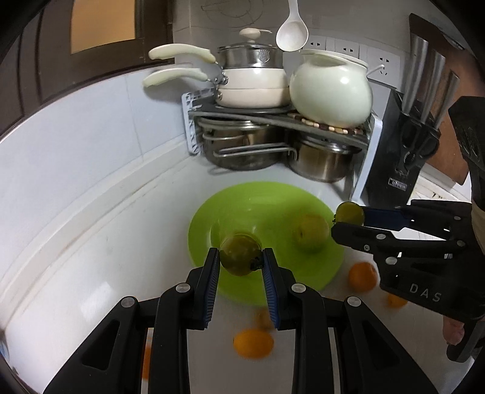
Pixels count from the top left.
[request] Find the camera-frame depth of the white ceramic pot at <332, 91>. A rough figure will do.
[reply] About 21 centimeters.
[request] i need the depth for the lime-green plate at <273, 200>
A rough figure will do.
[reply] 31 centimeters.
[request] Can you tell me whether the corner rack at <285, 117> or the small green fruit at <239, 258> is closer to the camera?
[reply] The small green fruit is in front.
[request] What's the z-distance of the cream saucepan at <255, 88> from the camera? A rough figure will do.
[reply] 30 centimeters or so.
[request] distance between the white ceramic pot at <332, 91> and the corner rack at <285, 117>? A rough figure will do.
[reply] Looks like 11 centimeters.
